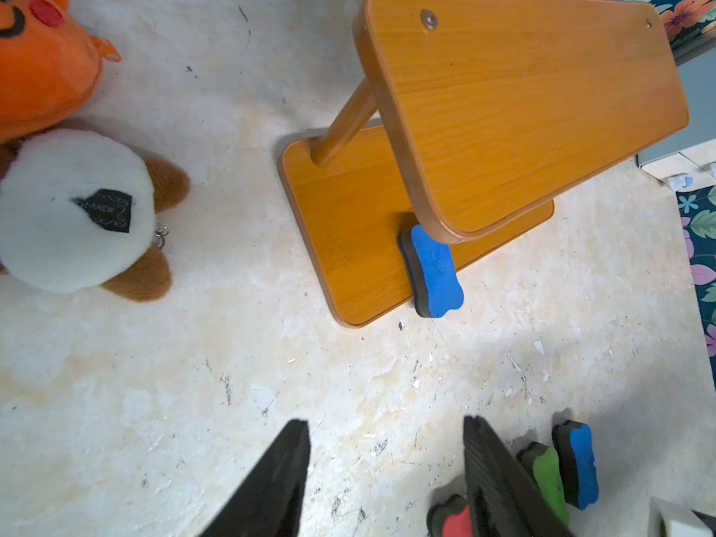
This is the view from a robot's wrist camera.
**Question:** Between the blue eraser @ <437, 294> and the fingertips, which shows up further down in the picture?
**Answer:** the fingertips

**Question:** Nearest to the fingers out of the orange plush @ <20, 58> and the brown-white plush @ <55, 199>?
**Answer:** brown-white plush

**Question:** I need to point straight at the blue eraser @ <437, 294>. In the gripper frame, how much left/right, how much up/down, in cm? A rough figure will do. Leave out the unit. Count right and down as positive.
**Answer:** (4, 6)

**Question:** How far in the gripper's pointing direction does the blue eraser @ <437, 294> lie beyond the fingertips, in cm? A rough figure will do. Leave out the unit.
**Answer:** 15

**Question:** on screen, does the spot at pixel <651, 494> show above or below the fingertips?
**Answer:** below

